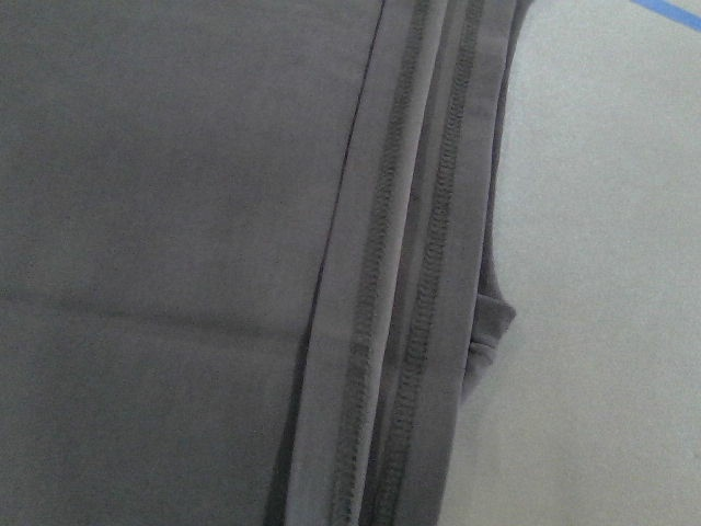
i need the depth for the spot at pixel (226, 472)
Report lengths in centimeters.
15.9 centimeters
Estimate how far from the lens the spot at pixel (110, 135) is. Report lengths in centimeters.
18.1 centimeters
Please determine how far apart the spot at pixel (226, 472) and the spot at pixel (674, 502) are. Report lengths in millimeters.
167 millimeters
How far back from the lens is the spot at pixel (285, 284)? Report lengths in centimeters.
17.9 centimeters
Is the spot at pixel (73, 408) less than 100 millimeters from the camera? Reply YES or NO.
NO
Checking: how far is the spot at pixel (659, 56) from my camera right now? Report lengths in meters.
0.259 meters
